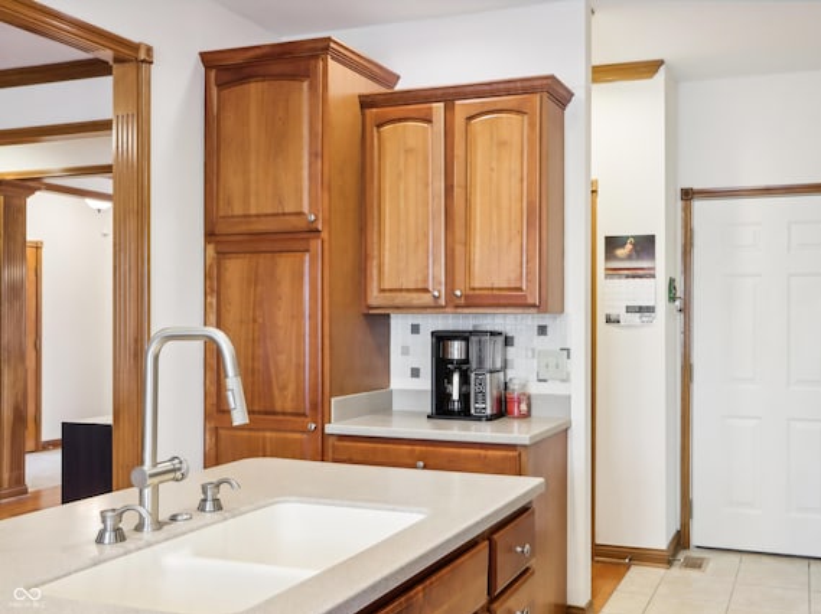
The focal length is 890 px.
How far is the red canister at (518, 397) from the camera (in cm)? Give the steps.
Edges: (518, 378), (518, 418)
Actual span ≈ 17.3 cm
Span in the image = 418 - 378 = 40 px
Distance from the camera = focal length * actual span / span in the image = 890 * 17.3 / 40 = 384.9 cm
